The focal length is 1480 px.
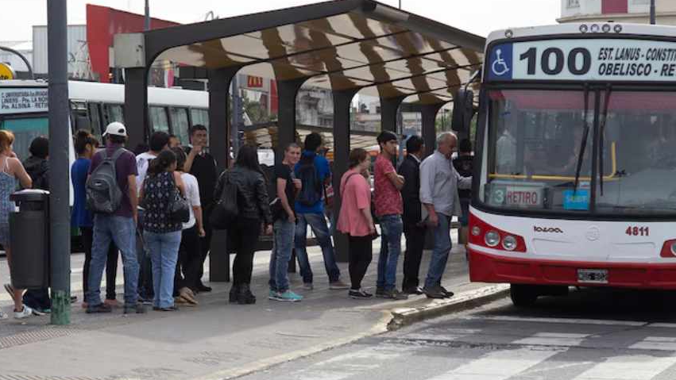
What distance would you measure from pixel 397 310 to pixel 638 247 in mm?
2332

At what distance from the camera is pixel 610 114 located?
46.8 ft

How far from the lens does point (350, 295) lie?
15862 millimetres

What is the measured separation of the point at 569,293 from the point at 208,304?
508cm

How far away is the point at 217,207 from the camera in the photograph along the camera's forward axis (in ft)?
47.9

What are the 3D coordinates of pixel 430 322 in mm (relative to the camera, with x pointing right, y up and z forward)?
(883, -1272, 14226)

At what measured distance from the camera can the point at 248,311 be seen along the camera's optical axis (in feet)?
46.9

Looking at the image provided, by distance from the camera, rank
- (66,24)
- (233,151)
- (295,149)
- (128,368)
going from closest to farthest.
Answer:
(128,368) → (66,24) → (295,149) → (233,151)

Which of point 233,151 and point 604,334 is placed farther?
point 233,151

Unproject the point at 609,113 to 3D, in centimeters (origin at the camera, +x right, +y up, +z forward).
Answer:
(260, 74, 1428)

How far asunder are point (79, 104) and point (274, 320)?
586 inches

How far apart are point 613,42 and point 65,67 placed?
211 inches

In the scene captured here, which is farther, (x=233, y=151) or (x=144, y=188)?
(x=233, y=151)

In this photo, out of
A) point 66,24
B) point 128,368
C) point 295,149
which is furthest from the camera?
point 295,149

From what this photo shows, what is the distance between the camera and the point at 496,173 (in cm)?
1452

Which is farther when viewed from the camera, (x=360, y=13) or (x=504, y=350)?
(x=360, y=13)

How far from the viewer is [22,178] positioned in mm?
13672

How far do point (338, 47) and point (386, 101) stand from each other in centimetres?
609

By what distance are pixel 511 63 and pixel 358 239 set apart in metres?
2.54

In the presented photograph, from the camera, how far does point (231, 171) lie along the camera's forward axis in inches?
579

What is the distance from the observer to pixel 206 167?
1614cm

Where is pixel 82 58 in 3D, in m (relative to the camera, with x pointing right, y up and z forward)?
(-12.57, 6.48, 72.21)

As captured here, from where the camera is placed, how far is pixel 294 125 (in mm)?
19627
